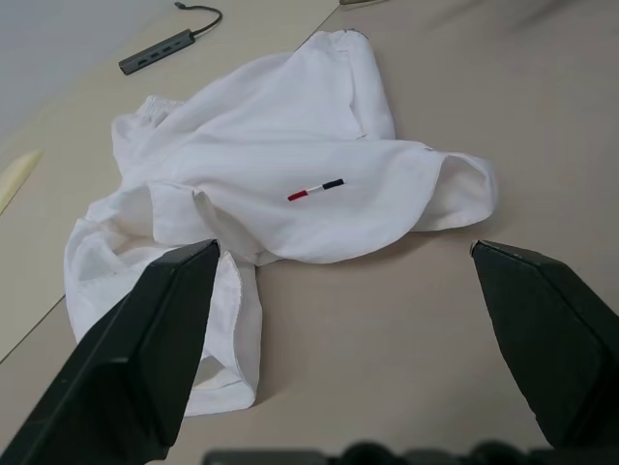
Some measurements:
### distance camera the spot at pixel (195, 170)
Tell me briefly.
The depth is 24.8 cm.

### Can you tell me which is farther away, the spot at pixel (423, 46) or the spot at pixel (225, 377)? Tell me briefly.
Farther: the spot at pixel (423, 46)

### How much further away from here is the spot at pixel (139, 232) than the spot at pixel (169, 331)? Tell me briefly.
18.6 cm farther.

